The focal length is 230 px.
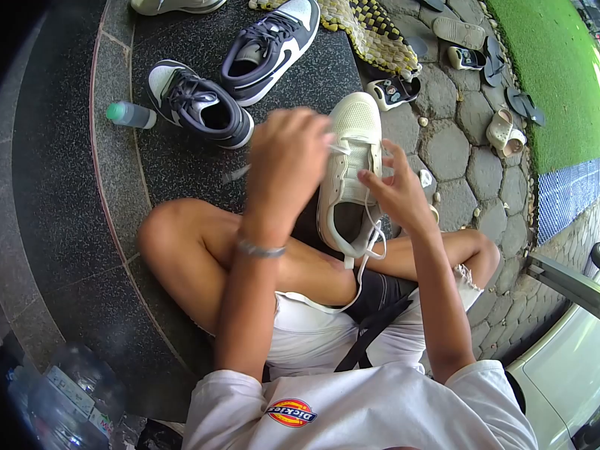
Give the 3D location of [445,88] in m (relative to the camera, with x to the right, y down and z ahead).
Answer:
(0.439, -0.436, 0.521)

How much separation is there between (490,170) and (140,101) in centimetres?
105.7

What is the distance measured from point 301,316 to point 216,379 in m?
0.172

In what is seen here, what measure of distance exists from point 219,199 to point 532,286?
1.540 m

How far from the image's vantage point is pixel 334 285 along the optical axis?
1.213 ft

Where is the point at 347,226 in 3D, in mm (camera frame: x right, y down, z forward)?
(87, 3, 415)

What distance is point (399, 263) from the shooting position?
0.417m

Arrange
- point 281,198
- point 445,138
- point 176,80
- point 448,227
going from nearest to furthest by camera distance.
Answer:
point 281,198 → point 176,80 → point 445,138 → point 448,227

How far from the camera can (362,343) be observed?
0.334 meters

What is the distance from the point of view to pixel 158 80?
1.068 ft

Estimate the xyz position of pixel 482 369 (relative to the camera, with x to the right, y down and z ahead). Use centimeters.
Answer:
(25.4, 20.8, 20.1)

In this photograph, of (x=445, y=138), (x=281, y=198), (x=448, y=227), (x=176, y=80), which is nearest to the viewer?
(x=281, y=198)

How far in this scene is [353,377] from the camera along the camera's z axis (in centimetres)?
27.6

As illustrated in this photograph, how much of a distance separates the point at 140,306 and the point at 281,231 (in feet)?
1.024

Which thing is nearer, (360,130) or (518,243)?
(360,130)

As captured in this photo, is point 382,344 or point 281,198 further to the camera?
point 382,344

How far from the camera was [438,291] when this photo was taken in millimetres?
274

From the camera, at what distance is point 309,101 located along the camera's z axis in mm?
404

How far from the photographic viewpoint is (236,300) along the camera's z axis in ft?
0.847

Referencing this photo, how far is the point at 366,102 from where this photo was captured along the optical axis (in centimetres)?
34.9

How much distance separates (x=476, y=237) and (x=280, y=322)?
0.432 metres

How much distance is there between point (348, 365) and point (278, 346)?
0.390 ft

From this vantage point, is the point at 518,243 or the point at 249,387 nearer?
the point at 249,387
